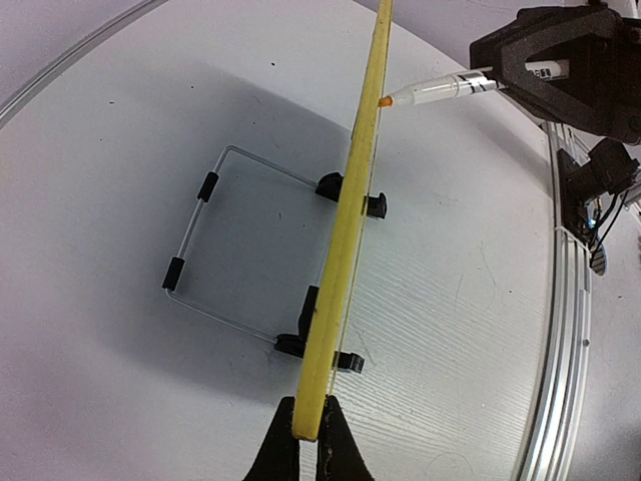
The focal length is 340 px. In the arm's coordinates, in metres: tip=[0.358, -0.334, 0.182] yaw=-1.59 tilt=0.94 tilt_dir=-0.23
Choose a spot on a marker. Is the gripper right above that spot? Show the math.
Marker: at (462, 84)
Spot straight below the gripper: (249, 397)
Offset right in the image ≈ 0.047 m
Offset up in the image ≈ 0.109 m
Image right, in the arm's axes = (cos(yaw), sin(yaw)) = (cos(-1.59), sin(-1.59)) = (-0.019, -1.000)
Image up, in the arm's axes = (-sin(yaw), cos(yaw)) = (1.000, -0.019)
Move = offset right · image right + offset up · image up = 0.047 · (-0.019, -1.000) + 0.109 · (1.000, -0.019) = (0.108, -0.049) m
Target = tip + move = (0.358, -0.334) + (0.108, -0.049) = (0.466, -0.383) m
Distance to move = √(0.108² + (-0.049)²) = 0.119 m
Lined up (within 0.02 m)? 0.119 ≥ 0.02, so no
